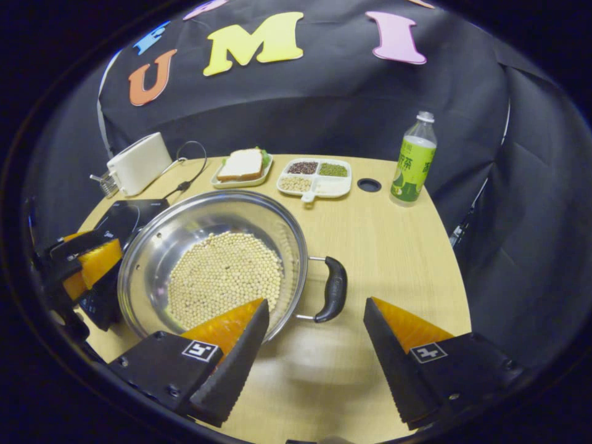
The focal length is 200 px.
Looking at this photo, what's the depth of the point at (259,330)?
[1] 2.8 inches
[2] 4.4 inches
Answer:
2
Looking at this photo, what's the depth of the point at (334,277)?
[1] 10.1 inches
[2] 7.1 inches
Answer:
2
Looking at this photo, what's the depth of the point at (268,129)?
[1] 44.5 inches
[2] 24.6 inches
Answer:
2
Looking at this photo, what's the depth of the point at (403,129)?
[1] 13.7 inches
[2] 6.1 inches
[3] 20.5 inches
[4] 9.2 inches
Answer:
3
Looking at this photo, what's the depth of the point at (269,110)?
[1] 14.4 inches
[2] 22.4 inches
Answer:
2
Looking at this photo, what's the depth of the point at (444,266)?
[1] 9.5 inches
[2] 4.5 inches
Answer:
1
